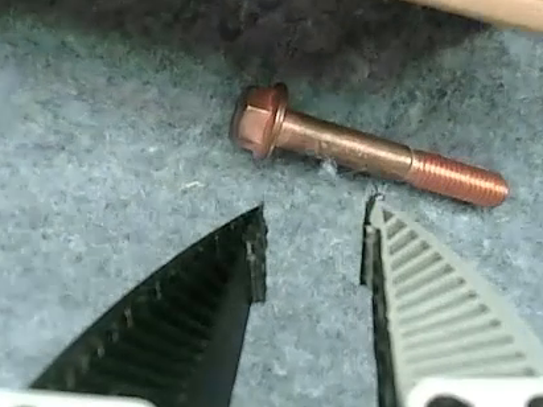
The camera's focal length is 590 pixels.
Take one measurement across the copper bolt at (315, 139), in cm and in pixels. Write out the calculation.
Actual span ≈ 6.4 cm
Edge pixels: (236, 107), (458, 199)
Span in pixels = √((458 − 236)² + (199 − 107)²) = 240 px
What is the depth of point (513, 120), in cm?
15.9
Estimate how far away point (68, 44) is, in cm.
14.5
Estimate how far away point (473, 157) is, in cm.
16.1
